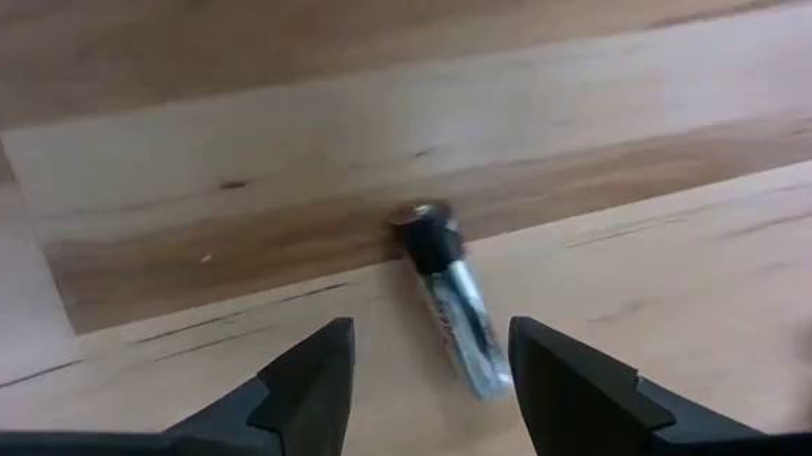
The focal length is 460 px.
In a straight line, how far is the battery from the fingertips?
11 mm
